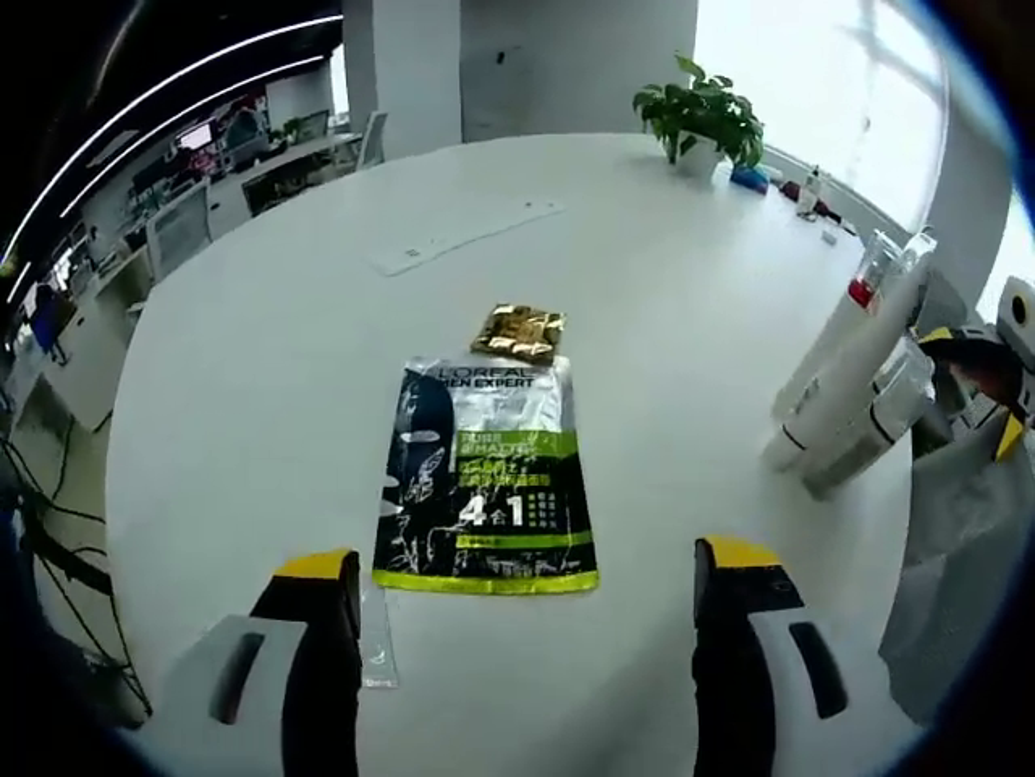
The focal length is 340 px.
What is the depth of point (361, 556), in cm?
15.9
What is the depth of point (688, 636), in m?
0.131
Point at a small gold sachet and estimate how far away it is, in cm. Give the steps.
Location: (519, 331)
Opposite edges: (483, 325), (558, 340)
Size in the image = √((558 − 483)² + (340 − 325)²) = 76 px
Physical size ≈ 6.1 cm
Distance = focal length × physical size ÷ size in the image = 340 × 6.1 ÷ 76 = 27.3 cm
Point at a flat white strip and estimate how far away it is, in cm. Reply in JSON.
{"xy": [460, 235], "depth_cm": 38.6}
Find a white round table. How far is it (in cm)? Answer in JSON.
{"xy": [259, 373], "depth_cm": 24.3}
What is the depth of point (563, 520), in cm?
17.4
